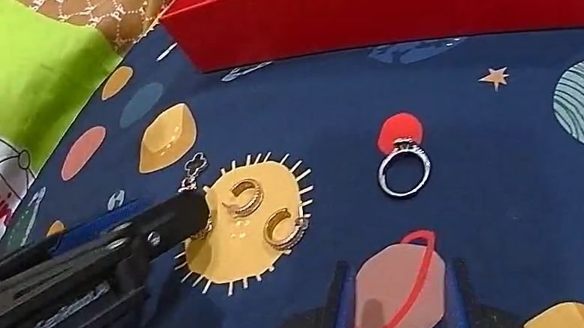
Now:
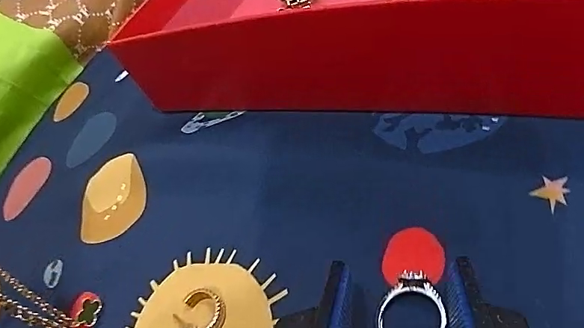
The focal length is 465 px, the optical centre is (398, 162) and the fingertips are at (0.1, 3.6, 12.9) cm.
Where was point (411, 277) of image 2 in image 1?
[402, 141]
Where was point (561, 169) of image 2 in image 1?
[503, 63]
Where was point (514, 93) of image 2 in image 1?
[470, 20]
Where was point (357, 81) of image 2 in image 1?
[355, 22]
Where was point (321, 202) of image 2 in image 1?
[333, 109]
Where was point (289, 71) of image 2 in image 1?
[305, 21]
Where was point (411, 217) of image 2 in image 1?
[398, 107]
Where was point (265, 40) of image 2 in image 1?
out of view
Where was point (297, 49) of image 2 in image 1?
[310, 2]
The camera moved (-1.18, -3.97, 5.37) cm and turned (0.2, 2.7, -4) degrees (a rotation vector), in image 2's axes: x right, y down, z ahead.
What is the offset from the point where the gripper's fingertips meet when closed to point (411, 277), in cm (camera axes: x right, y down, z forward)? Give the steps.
Match in image 1: (402, 141)
Lens distortion: small
Without the rotation = (402, 141) rotated by (-0.2, -2.7, 4) degrees = (381, 142)
Shift in y = 142 - 277 = -135 px
Pixels from centre = 142 - 162 = -20 px
Depth = (focal length * move down - pixels from centre * move ahead) / shift = (465 * (-3.97) - (-20) * 5.37) / (-135) = (-1846.05 - (-107.4)) / (-135) = -1738.65 / (-135) = 12.9 cm
Right of the camera = (x - centre x) * depth / focal length = (411 - 398) * 12.9 / 465 = 0.4 cm
Down from the camera = (y - centre y) * depth / focal length = (277 - 162) * 12.9 / 465 = 3.2 cm
From the fingertips = (right, down, depth) - fingertips = (0.4, 3.2, 12.9) - (0.1, 3.6, 12.9) = (0.3, -0.4, 0.0) cm
If I closed now, would that point be between the fingertips? yes
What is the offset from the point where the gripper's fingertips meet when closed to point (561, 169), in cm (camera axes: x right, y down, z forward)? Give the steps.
Match in image 1: (503, 63)
Lens distortion: small
Without the rotation = (503, 63) rotated by (-0.2, -2.7, 4) degrees = (487, 72)
Shift in y = 72 - 169 = -97 px
Pixels from centre = 72 - 162 = -90 px
Depth = (focal length * move down - pixels from centre * move ahead) / shift = (465 * (-3.97) - (-90) * 5.37) / (-97) = (-1846.05 - (-483.3)) / (-97) = -1362.75 / (-97) = 14.0 cm
Right of the camera: about 5.2 cm
Down from the camera: about 0.2 cm
From the fingertips = (right, down, depth) - fingertips = (5.2, 0.2, 14.0) - (0.1, 3.6, 12.9) = (5.1, -3.4, 1.1) cm
If I closed now, would that point be between the fingertips? no
